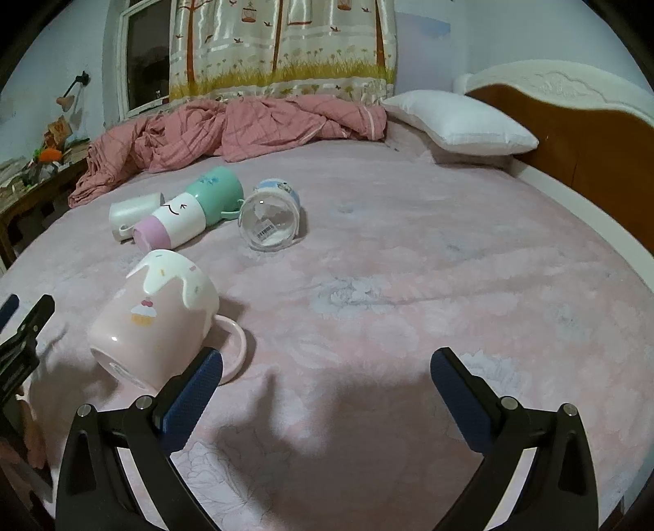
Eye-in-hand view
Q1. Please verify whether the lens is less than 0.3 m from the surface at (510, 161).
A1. Nope

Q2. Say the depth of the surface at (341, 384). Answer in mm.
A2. The camera is separated from the surface at (341, 384) by 164 mm.

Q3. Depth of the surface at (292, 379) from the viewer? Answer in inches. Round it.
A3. The surface at (292, 379) sits 7 in from the camera.

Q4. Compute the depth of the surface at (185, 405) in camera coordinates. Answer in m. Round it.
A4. The surface at (185, 405) has a depth from the camera of 0.07 m.

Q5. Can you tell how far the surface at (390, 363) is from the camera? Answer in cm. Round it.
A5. The surface at (390, 363) has a depth from the camera of 18 cm.

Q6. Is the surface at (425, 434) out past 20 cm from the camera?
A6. Nope

